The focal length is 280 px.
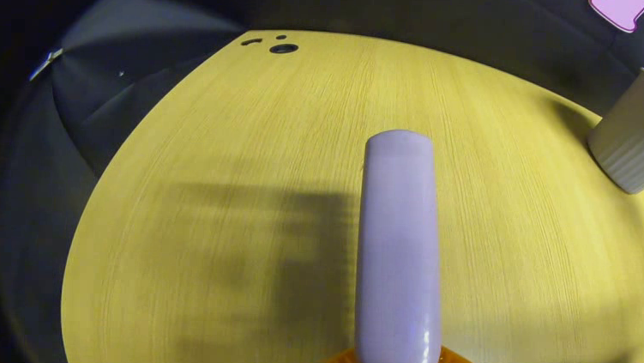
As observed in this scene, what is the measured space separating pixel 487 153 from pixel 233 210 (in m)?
0.315

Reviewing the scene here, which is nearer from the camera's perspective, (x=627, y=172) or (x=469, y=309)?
(x=469, y=309)

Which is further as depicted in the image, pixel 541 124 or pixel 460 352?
pixel 541 124

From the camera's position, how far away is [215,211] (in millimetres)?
258

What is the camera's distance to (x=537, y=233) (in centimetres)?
23.1

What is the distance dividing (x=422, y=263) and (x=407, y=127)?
10.72 inches

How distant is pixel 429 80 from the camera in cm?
43.5

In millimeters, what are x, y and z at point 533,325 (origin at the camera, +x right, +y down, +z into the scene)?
(191, 150, 164)

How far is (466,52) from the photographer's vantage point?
0.514 metres

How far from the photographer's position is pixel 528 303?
180mm

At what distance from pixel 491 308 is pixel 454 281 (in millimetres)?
47

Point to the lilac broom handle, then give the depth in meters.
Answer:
(398, 251), 0.110 meters

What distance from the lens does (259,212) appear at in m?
0.256

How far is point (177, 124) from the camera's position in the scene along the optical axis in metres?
0.354

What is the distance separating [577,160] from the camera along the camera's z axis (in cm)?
32.2

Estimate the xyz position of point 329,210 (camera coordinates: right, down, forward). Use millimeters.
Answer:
(7, 31, 256)

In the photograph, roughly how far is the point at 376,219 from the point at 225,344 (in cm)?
17.3

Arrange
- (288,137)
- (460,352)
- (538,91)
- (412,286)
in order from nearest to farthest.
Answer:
(412,286) → (460,352) → (288,137) → (538,91)

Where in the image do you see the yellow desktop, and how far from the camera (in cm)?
[232,192], 27.2 cm
